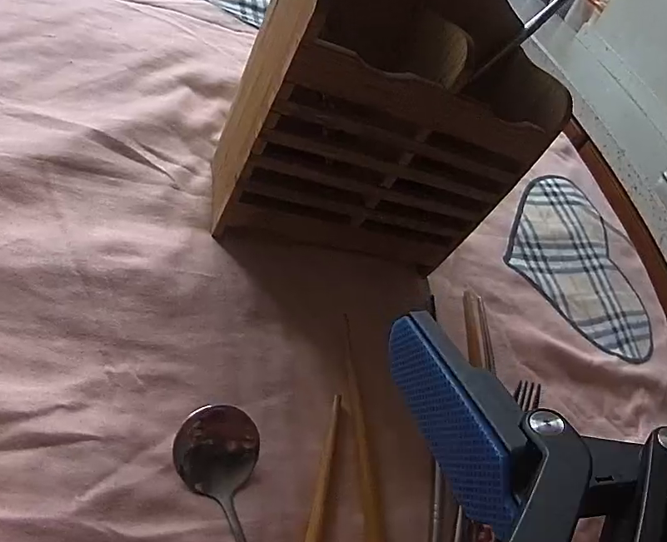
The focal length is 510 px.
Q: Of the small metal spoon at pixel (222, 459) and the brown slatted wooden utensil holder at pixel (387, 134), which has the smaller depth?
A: the small metal spoon
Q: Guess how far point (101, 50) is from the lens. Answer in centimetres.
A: 28.4 centimetres
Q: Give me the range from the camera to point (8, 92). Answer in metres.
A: 0.228 metres
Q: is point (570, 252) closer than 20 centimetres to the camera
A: no
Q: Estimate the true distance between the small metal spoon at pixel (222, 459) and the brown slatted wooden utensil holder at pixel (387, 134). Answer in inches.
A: 5.8 inches
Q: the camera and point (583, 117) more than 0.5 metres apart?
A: yes
